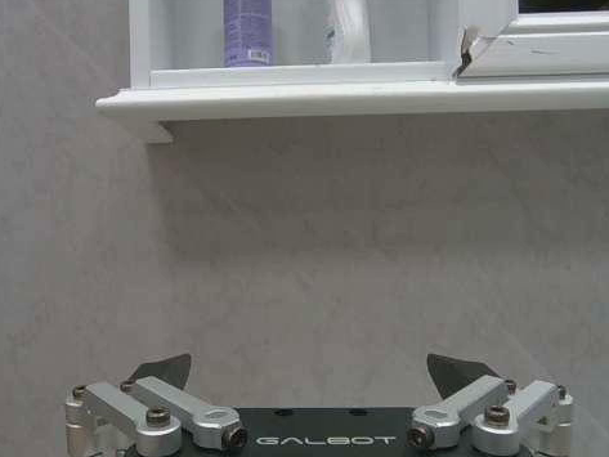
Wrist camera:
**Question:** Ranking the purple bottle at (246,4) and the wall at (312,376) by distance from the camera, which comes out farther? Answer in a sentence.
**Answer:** Between the wall at (312,376) and the purple bottle at (246,4), the one that lies farther from the camera is the wall.

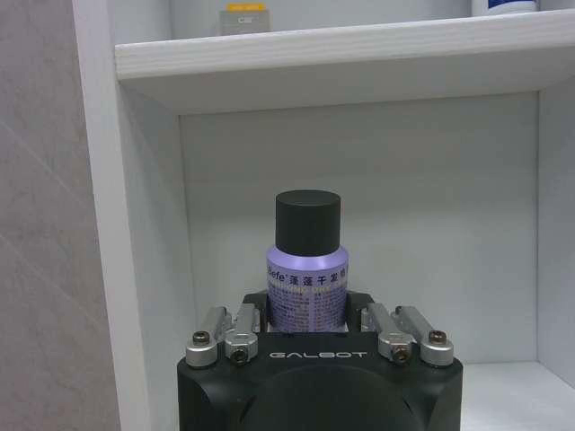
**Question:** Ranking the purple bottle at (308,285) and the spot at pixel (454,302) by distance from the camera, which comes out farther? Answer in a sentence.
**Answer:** Between the spot at pixel (454,302) and the purple bottle at (308,285), the one that lies farther from the camera is the spot at pixel (454,302).

